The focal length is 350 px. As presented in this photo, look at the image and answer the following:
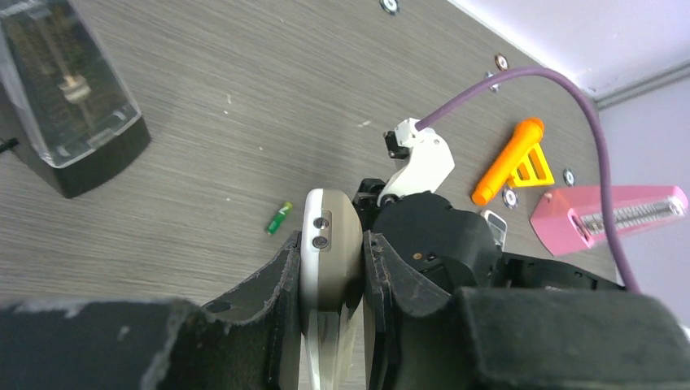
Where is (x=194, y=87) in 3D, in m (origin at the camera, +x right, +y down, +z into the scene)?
(-0.169, -0.121, 0.390)

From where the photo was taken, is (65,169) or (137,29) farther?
(137,29)

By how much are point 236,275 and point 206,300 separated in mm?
38

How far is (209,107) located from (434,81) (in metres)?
0.379

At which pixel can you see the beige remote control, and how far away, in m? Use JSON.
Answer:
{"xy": [327, 268], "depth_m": 0.112}

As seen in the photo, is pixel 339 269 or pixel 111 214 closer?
pixel 339 269

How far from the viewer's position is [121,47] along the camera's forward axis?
0.362 metres

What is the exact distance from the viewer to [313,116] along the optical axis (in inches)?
18.13

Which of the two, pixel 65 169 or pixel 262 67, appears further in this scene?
pixel 262 67

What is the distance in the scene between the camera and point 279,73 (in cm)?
44.9

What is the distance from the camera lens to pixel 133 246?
0.330 m

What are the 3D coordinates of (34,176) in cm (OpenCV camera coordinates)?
(-27.1, -1.7, 30.4)

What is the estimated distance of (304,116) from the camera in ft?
1.489

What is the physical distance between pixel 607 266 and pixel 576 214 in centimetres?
26.1

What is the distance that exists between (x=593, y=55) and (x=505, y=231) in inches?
20.66

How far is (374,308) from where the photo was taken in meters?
0.091

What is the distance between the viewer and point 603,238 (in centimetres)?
59.8

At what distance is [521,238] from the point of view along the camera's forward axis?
625mm
